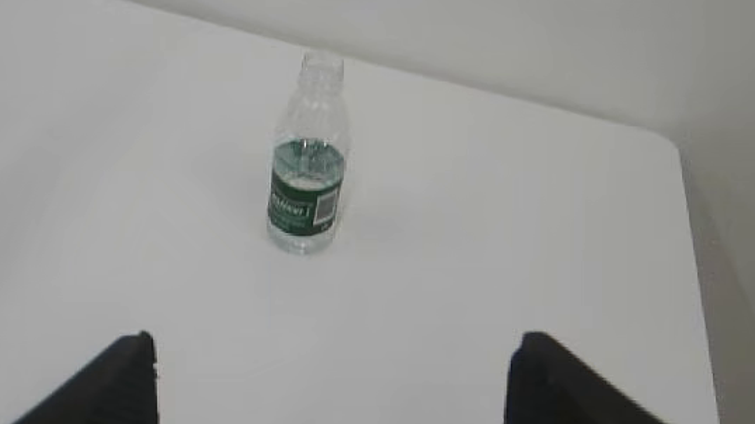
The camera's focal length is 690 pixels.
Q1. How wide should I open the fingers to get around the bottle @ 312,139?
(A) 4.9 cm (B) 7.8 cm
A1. A

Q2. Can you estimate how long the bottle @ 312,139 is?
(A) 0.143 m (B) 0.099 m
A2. A

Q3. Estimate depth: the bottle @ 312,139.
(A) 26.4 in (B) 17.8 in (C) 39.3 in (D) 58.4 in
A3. B

